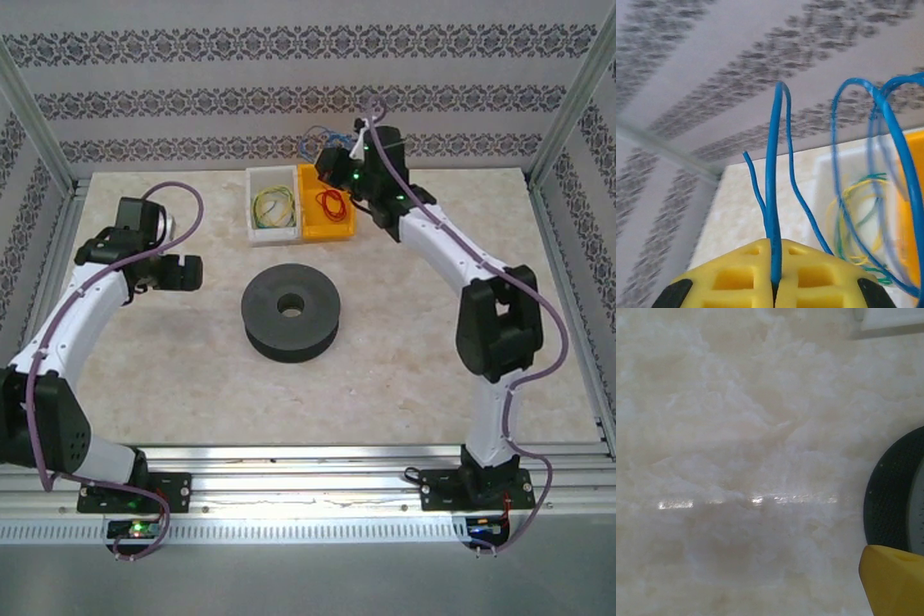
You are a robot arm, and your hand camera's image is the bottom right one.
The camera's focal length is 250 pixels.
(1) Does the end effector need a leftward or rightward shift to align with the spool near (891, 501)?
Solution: Right, I think.
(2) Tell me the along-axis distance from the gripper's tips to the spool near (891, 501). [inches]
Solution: Still 5.5in.
